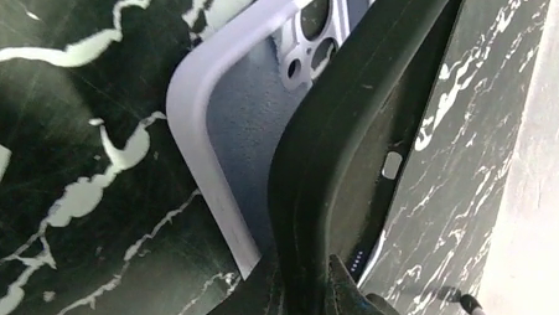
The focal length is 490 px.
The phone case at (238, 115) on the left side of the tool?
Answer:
Yes
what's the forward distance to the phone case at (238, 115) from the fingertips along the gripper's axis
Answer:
Around 1.4 centimetres to go.
